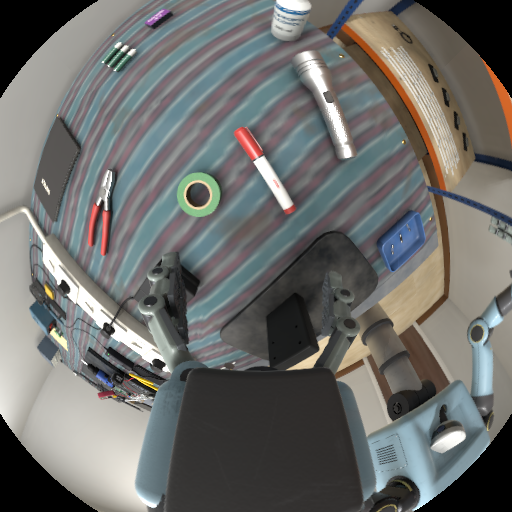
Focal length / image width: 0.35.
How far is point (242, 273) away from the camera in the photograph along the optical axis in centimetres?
30.7

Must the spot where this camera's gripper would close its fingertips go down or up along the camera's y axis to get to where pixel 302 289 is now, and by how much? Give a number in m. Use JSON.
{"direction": "down", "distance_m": 0.041}

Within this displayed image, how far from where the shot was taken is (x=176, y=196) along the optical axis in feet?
0.80

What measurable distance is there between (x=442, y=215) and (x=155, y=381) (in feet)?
7.42

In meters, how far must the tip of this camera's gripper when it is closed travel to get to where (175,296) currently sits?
0.07

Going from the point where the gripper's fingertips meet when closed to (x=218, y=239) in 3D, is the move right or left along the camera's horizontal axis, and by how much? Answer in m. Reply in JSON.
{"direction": "left", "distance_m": 0.057}

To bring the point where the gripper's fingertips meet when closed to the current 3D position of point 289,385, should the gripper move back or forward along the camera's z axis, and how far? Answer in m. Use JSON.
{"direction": "back", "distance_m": 0.116}

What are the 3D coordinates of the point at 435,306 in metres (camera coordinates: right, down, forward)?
(2.404, 0.676, 1.501)

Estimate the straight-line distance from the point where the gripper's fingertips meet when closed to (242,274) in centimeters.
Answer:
16.5

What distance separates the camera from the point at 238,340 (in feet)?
1.22

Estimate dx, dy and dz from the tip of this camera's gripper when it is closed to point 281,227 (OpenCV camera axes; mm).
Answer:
(40, -61, 125)

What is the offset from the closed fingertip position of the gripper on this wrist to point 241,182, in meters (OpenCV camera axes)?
(-0.019, -0.121, 0.095)

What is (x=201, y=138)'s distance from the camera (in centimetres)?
20.8

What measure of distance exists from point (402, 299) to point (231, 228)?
6.673 feet

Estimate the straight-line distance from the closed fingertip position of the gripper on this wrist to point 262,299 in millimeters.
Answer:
183

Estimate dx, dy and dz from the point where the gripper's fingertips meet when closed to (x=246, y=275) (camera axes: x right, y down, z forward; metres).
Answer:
(-0.015, 0.015, 0.164)

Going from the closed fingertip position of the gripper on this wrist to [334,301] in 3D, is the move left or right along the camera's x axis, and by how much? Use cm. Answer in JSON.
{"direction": "right", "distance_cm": 5.6}

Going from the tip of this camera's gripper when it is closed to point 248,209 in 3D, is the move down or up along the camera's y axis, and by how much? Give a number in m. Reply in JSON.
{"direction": "up", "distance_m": 0.086}

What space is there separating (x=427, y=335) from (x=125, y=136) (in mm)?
2913

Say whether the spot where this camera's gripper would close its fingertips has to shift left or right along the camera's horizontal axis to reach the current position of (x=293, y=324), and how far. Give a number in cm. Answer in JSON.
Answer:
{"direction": "right", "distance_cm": 5.8}
